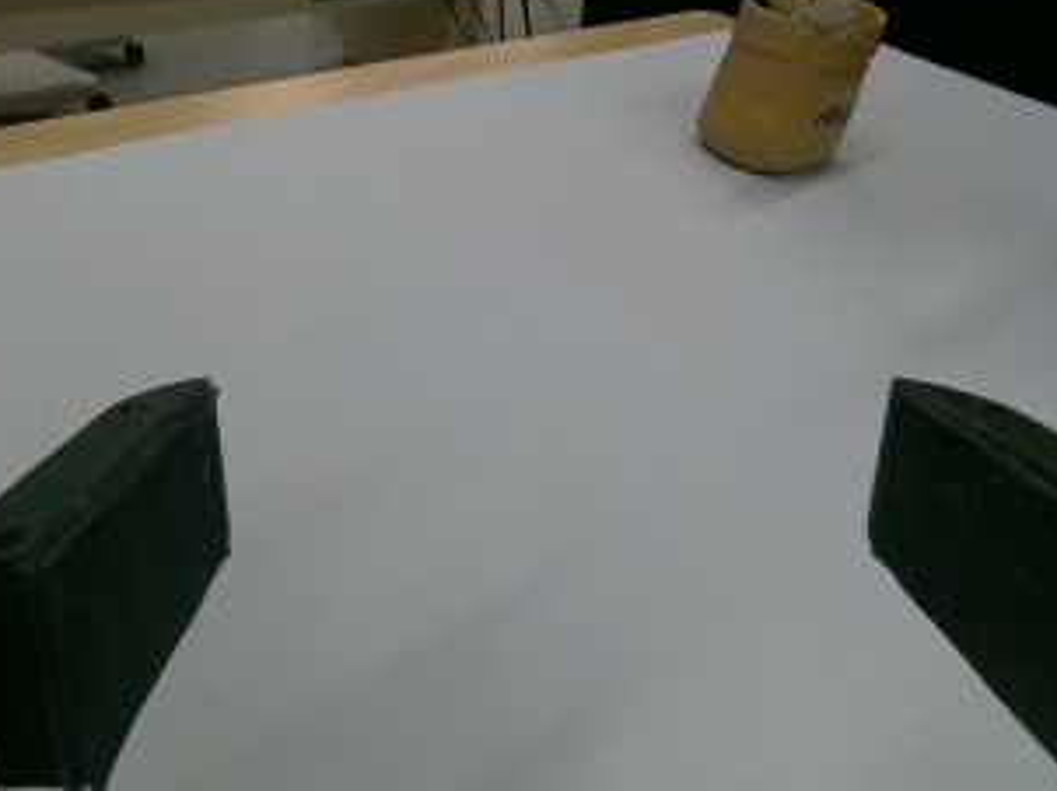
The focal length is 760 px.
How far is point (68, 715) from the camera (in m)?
0.064
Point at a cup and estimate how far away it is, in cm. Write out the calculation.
Location: (785, 99)
Endpoints: (725, 54), (852, 102)
Size in the image = sqrt((852 - 725)^2 + (102 - 54)^2) = 136 px
True size: about 7.0 cm
Distance from the camera = focal length * true size / size in the image = 760 * 7.0 / 136 = 39.1 cm
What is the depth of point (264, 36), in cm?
217.7
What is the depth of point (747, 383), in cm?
27.8
